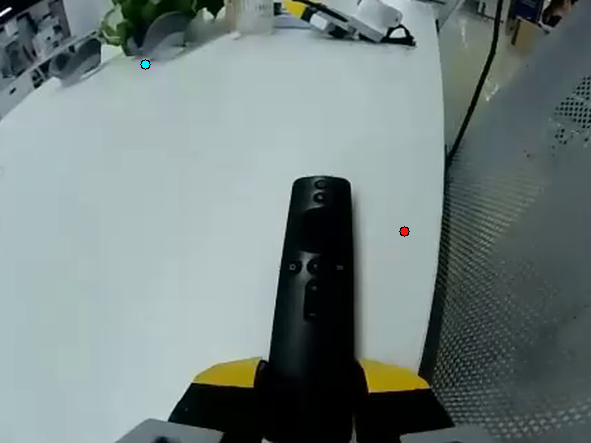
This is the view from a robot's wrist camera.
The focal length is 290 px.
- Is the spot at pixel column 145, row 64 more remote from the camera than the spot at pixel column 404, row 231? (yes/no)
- Yes
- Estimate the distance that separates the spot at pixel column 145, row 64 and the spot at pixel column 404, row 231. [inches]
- Approx. 21.5 in
